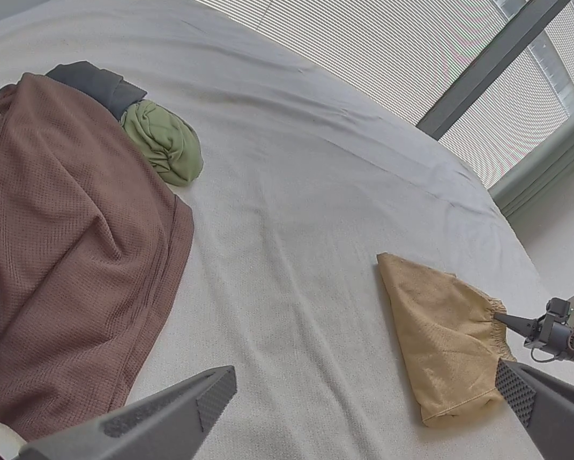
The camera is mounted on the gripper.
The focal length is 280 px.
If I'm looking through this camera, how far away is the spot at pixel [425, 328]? Somewhere near 12.6 in.
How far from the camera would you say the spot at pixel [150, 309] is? Roughly 9.5 in from the viewpoint.
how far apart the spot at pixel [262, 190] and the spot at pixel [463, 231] Best guess: 24.7 in.
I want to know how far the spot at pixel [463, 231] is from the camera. Roughly 27.9 in.
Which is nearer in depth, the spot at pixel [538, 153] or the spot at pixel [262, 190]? I'd say the spot at pixel [262, 190].
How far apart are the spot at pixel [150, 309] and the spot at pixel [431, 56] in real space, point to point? Straight line: 60.6 in.
